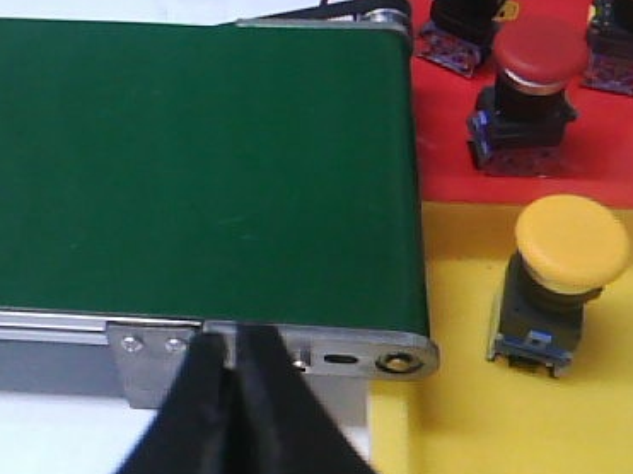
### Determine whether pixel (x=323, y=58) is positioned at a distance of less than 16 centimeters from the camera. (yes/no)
No

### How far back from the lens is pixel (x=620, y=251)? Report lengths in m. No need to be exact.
0.30 meters

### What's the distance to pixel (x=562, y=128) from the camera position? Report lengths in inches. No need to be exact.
15 inches

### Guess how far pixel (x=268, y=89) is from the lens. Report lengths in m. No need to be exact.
0.35 meters

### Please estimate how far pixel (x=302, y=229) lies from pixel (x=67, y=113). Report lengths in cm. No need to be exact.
11 centimeters

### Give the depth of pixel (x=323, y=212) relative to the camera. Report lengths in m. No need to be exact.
0.32 meters

